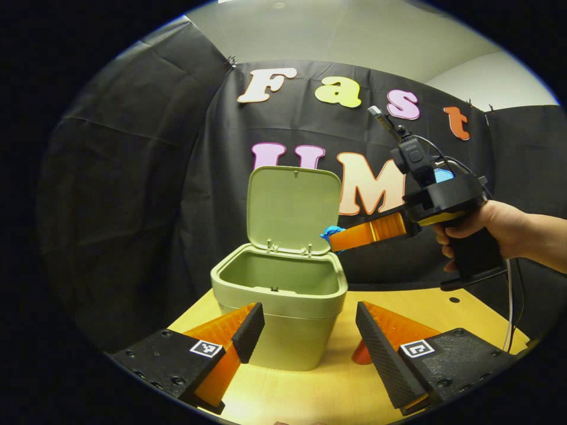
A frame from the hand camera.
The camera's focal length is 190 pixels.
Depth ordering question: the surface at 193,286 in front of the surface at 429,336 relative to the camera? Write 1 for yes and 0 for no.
0
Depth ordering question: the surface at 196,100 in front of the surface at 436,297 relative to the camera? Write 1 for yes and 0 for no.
0
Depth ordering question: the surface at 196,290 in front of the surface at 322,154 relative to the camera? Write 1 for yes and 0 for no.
0
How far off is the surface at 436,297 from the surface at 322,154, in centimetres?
82.9 cm
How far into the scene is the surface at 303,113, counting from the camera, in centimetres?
72.0 cm
